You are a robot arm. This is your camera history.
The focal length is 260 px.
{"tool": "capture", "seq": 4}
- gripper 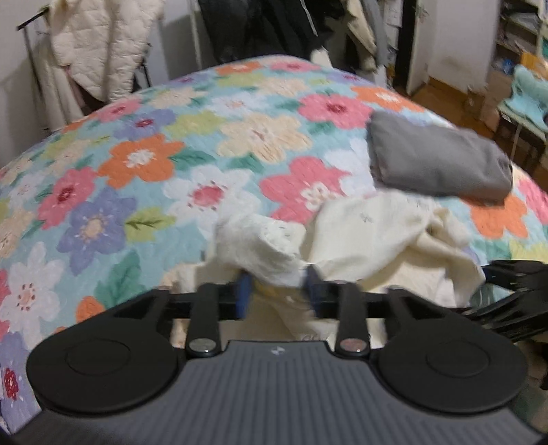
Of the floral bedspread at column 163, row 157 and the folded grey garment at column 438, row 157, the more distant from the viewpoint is the floral bedspread.
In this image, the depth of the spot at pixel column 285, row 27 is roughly 100 cm.
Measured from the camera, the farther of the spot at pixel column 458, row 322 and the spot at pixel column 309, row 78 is the spot at pixel column 309, row 78.
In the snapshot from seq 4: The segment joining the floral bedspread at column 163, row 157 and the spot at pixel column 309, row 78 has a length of 47 cm.
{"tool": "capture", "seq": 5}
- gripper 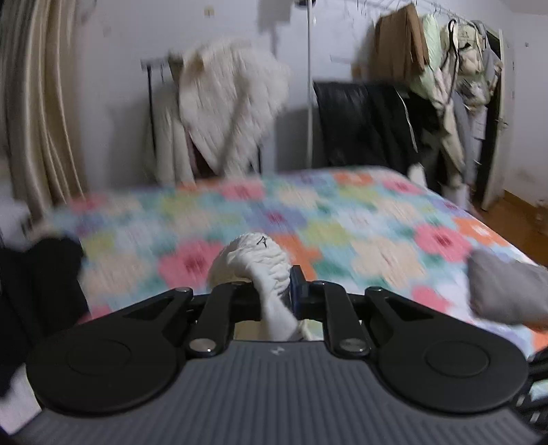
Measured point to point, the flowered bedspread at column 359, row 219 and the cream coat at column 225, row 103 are 77 cm apart.
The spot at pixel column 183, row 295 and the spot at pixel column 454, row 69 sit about 180 cm from each other.
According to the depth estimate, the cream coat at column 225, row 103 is 103 cm from the camera.
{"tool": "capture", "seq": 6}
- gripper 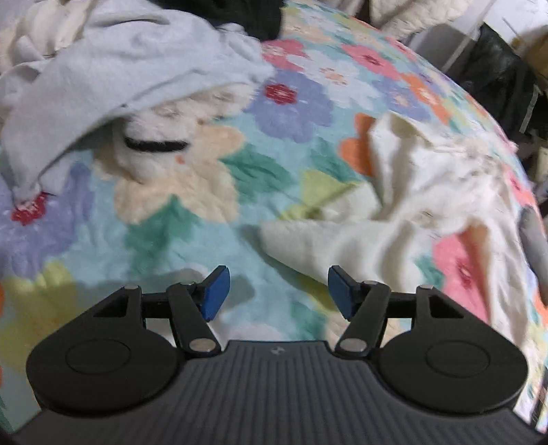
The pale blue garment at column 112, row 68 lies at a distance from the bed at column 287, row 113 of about 21 cm.
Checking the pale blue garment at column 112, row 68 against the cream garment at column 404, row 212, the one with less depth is the pale blue garment.
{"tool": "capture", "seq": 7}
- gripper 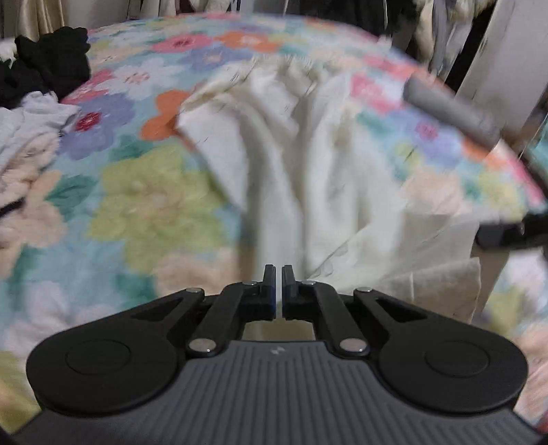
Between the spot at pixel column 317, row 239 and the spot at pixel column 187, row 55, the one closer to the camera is the spot at pixel column 317, row 239.
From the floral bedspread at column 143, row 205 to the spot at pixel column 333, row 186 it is 19 cm.
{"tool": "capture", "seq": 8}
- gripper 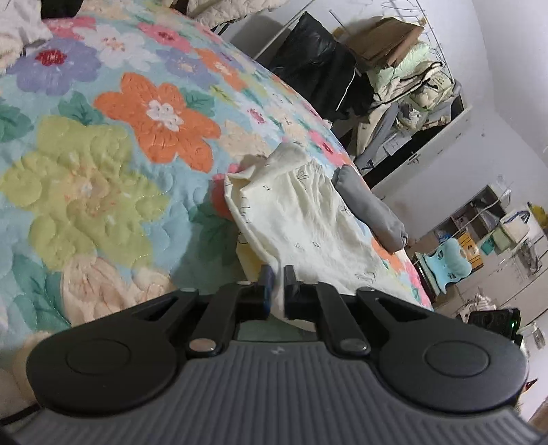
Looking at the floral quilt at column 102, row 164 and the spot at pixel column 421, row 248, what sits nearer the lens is the floral quilt at column 102, row 164.
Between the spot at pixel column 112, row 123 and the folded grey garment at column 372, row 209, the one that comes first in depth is the spot at pixel column 112, row 123.
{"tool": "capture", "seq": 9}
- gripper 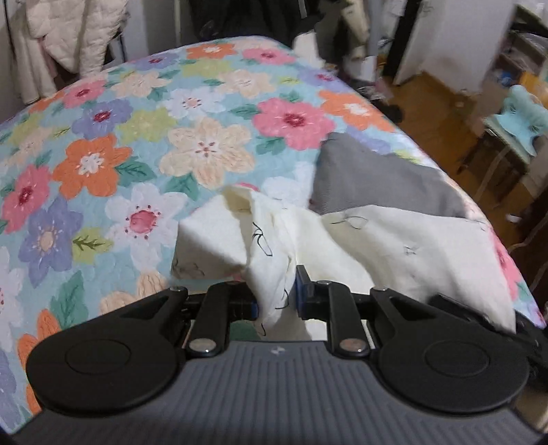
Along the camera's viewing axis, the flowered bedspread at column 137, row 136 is 42 cm out.
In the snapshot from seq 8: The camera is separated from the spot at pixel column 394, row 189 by 324 cm.
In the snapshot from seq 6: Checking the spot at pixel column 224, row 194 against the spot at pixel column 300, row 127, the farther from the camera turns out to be the spot at pixel column 300, row 127.
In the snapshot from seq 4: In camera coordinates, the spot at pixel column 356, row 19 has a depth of 110 cm.
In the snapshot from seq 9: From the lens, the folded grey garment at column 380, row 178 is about 38 cm away.
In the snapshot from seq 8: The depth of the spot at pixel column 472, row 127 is 253 cm.
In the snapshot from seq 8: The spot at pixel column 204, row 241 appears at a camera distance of 22 cm.
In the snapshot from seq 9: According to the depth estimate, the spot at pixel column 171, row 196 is 36 cm from the camera.
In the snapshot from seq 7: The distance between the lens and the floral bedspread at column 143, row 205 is 22 cm.
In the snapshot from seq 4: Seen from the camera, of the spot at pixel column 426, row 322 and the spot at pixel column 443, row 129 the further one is the spot at pixel column 443, row 129.
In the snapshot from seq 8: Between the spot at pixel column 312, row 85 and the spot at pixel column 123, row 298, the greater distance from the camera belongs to the spot at pixel column 312, row 85.
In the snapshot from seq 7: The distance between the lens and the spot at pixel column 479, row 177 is 36 cm.
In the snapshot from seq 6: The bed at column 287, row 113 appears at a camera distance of 30 cm.
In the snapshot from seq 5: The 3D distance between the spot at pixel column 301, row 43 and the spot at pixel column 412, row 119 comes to 81 cm.
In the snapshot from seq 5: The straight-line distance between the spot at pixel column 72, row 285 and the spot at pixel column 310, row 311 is 46 cm.
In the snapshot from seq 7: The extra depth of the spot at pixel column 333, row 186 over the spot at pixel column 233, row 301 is 18 cm.
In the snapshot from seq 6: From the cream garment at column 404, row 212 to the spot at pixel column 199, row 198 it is 21 cm.
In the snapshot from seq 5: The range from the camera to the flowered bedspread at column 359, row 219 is 66 cm.
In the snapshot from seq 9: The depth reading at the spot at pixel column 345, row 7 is 103 cm.
